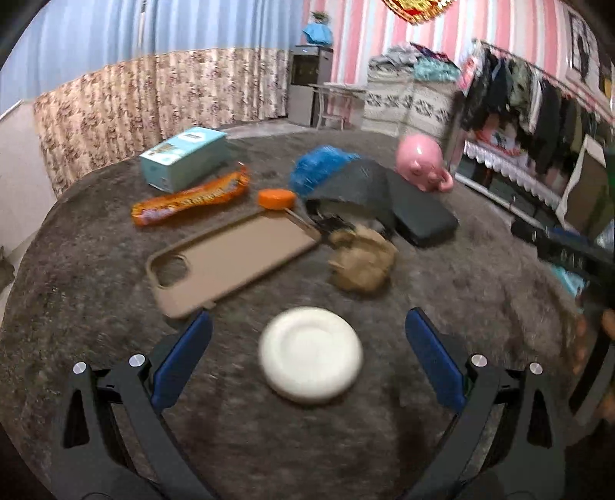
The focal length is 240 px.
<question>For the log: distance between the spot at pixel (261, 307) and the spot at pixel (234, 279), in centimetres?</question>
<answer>3.4 cm</answer>
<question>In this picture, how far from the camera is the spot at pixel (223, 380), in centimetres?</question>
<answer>11.9 cm</answer>
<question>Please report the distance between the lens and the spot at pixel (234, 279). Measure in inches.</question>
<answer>6.9 in</answer>
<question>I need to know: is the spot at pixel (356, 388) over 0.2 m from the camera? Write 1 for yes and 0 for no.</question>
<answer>0</answer>
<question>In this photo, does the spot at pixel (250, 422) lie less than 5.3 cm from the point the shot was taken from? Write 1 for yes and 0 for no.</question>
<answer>0</answer>
